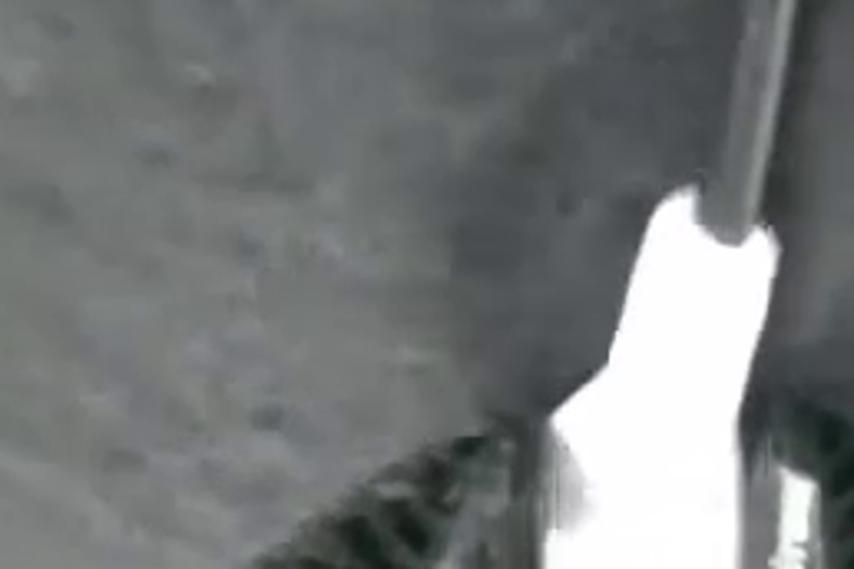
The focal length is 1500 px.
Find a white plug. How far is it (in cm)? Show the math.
Pixel: (643, 527)
Endpoints: (548, 480), (739, 498)
Apparent size = √((739 - 548)² + (498 - 480)²) = 192 px
True size ≈ 1.5 cm
Distance = focal length × true size / apparent size = 1500 × 1.5 / 192 = 11.7 cm
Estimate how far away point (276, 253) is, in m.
0.110
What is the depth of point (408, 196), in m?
0.107
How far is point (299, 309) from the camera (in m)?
0.114
